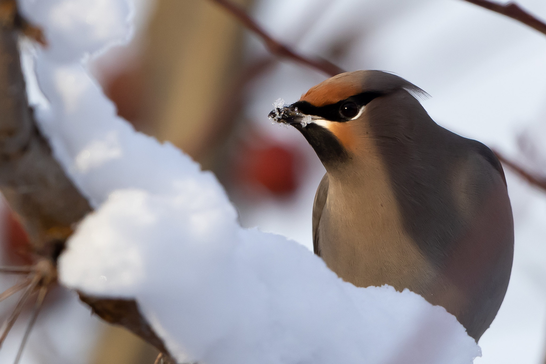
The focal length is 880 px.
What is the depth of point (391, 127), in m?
0.28
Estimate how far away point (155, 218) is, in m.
0.16
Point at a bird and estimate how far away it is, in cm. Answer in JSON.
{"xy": [404, 196], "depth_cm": 27.1}
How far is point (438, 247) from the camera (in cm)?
26.4
